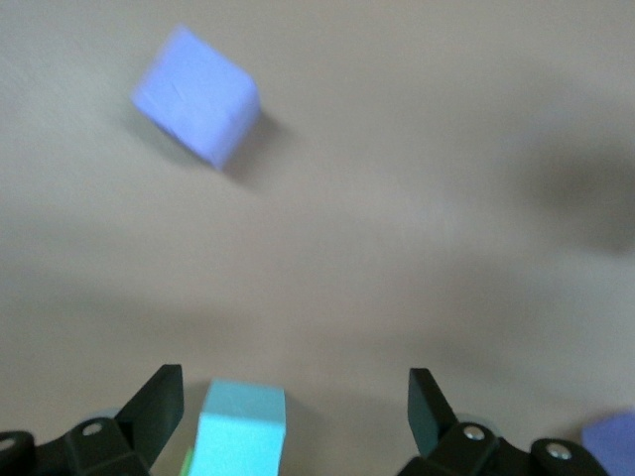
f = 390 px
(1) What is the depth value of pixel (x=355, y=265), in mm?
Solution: Around 322 millimetres.
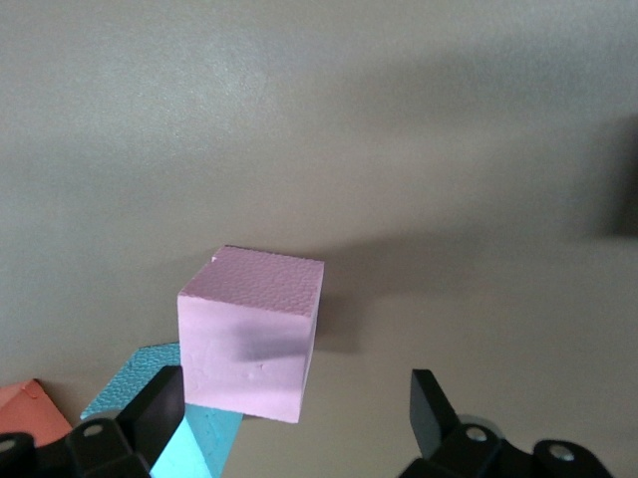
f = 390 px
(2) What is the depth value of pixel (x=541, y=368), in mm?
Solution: Around 237 millimetres.
